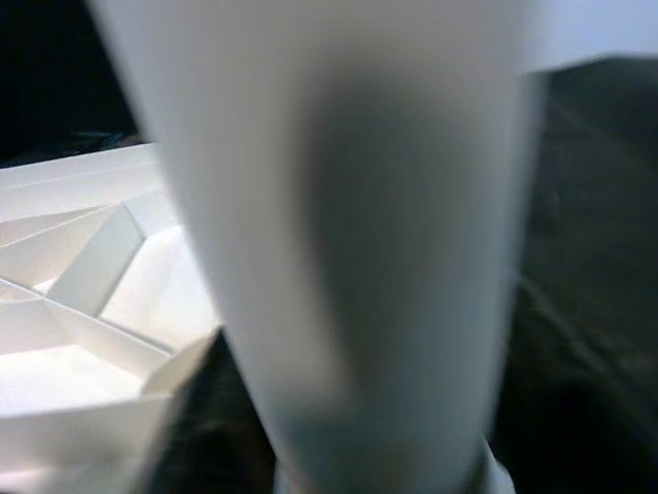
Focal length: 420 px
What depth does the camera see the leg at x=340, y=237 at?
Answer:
approximately 4.9 centimetres
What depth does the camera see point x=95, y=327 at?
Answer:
approximately 18.0 centimetres
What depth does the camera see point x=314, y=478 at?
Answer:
approximately 6.3 centimetres
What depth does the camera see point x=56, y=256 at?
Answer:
approximately 23.9 centimetres
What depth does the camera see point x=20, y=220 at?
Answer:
approximately 26.6 centimetres
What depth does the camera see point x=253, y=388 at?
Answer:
approximately 6.1 centimetres
